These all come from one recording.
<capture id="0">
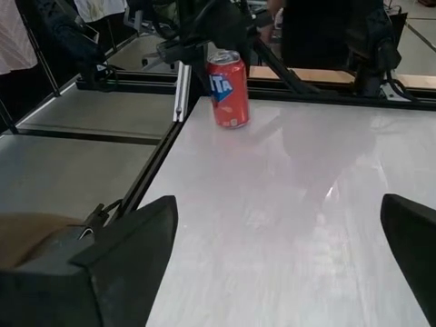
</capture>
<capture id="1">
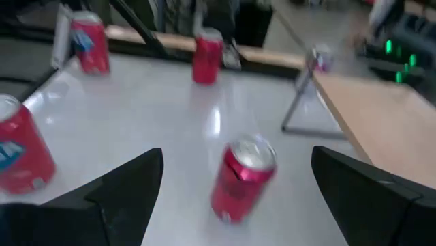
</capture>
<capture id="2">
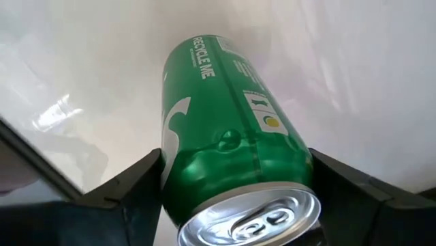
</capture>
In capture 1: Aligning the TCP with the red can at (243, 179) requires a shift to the right.
